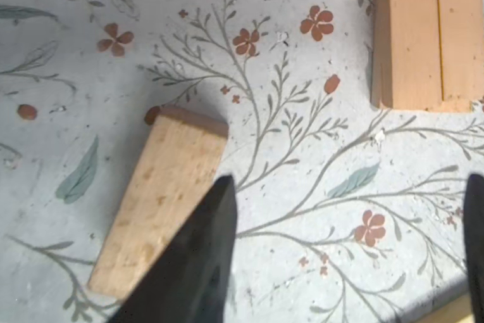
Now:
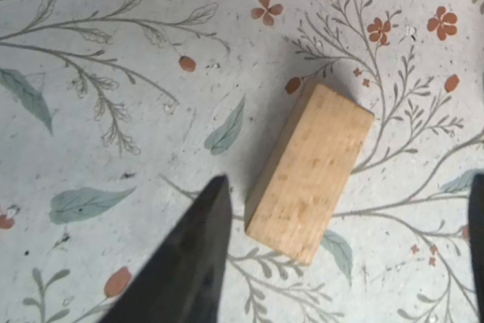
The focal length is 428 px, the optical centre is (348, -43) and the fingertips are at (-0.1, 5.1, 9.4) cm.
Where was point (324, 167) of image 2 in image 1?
[171, 204]
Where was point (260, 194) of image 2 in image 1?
[105, 243]
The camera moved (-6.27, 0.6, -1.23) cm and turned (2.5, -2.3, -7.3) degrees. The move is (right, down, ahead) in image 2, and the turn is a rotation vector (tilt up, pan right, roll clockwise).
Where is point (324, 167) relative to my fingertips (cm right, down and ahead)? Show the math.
In image 1: (171, 204)
Lens distortion: small
Without the rotation = (171, 204) rotated by (-2.5, 2.3, 7.3) degrees = (155, 201)
Disparity in x = 155 - 324 = -169 px
Pixels from centre = 155 - 348 = -193 px
Depth = (focal length · move right - pixels from centre · move ahead) / disparity = (428 · (-6.27) - (-193) · (-1.23)) / (-169) = (-2683.56 - 237.39) / (-169) = -2920.95 / (-169) = 17.3 cm
Right of the camera ≈ -1.0 cm
Down from the camera ≈ 8.0 cm
From the fingertips = (right, down, depth) - fingertips = (-1.0, 8.0, 17.3) - (-0.1, 5.1, 9.4) = (-0.9, 2.9, 7.9) cm
Is that point where the fingertips would close? no
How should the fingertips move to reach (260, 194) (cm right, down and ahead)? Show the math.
In image 1: (105, 243)
Lens distortion: small
Without the rotation = (105, 243) rotated by (-2.5, 2.3, 7.3) degrees = (85, 231)
Disparity in x = 85 - 260 = -175 px
Pixels from centre = 85 - 348 = -263 px
Depth = (focal length · move right - pixels from centre · move ahead) / disparity = (428 · (-6.27) - (-263) · (-1.23)) / (-175) = (-2683.56 - 323.49) / (-175) = -3007.05 / (-175) = 17.2 cm
Right of the camera ≈ -3.5 cm
Down from the camera ≈ 9.0 cm
From the fingertips = (right, down, depth) - fingertips = (-3.5, 9.0, 17.2) - (-0.1, 5.1, 9.4) = (-3.4, 3.9, 7.8) cm
Is that point where the fingertips would close? no
